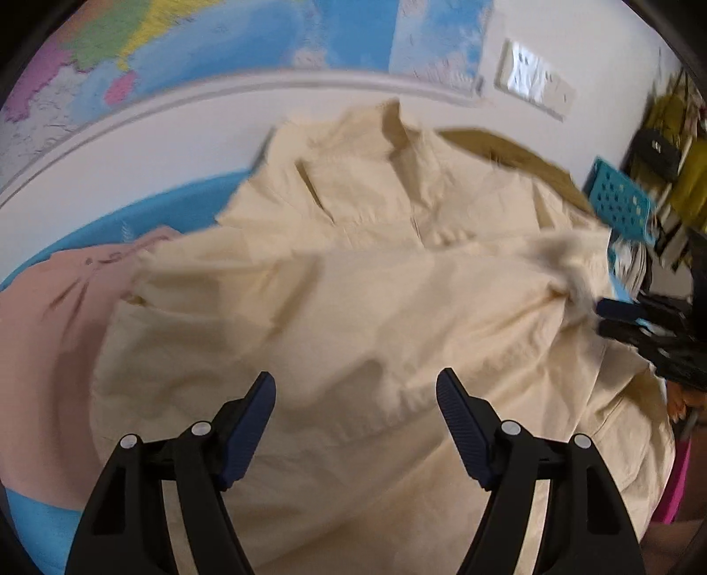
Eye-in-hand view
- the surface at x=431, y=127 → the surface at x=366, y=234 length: 18.3 cm
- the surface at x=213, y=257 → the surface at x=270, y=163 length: 11.7 cm
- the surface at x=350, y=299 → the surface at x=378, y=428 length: 7.0 cm
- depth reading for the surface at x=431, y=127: 27.2 cm
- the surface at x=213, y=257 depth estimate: 14.7 cm
